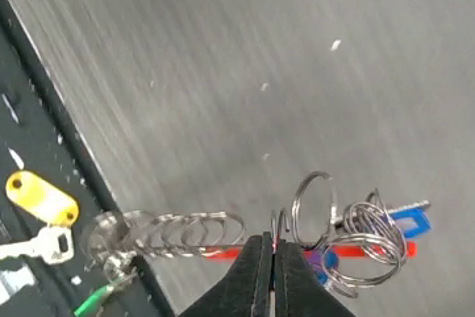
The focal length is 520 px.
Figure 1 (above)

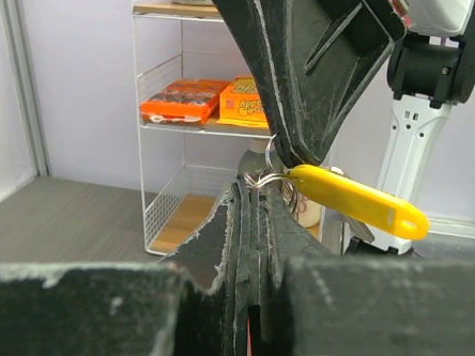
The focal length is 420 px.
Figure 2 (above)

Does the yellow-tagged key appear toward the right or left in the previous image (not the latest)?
left
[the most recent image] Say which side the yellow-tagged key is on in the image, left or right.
right
